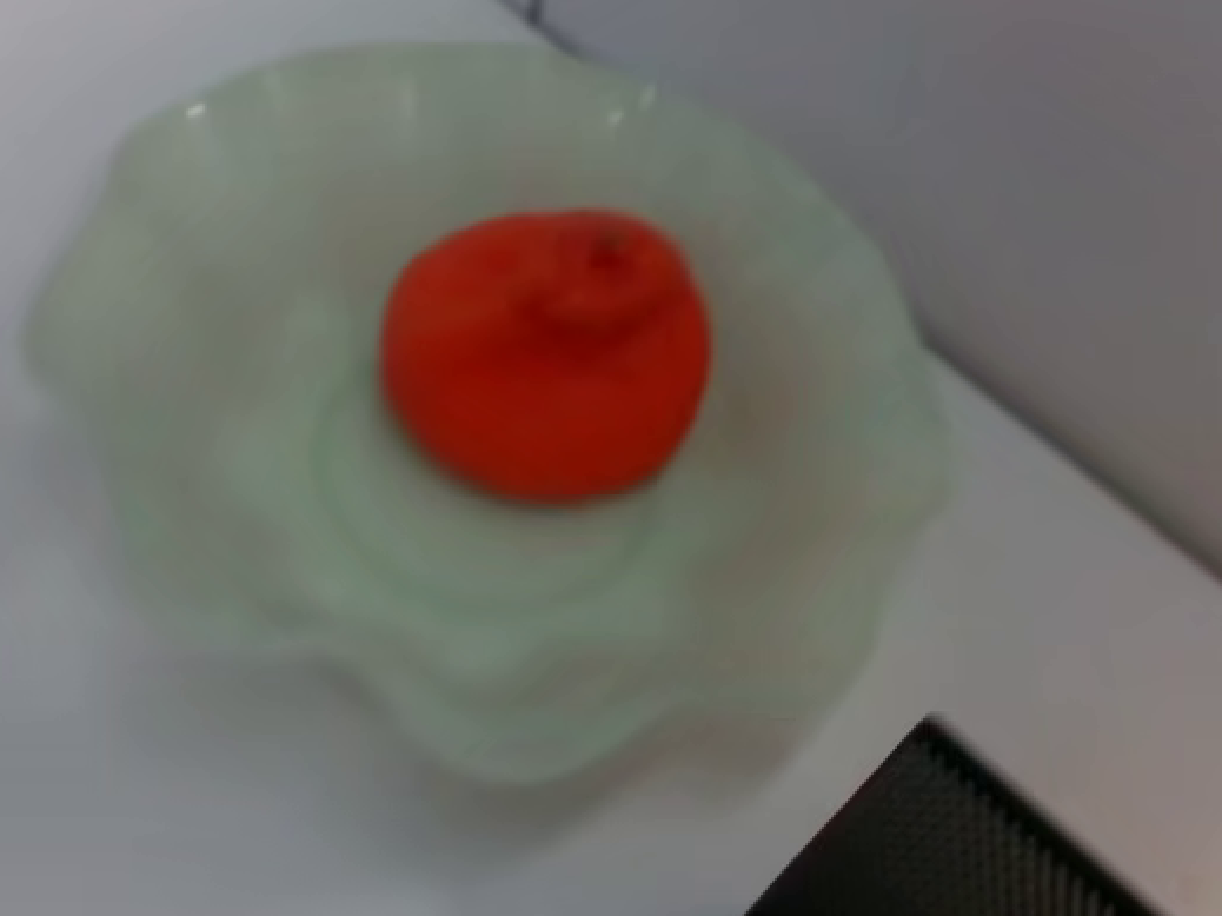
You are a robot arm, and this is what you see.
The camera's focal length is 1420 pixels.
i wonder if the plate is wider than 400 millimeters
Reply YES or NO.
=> NO
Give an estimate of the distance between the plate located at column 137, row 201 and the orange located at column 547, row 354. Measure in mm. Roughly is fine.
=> About 105 millimeters, straight-line.
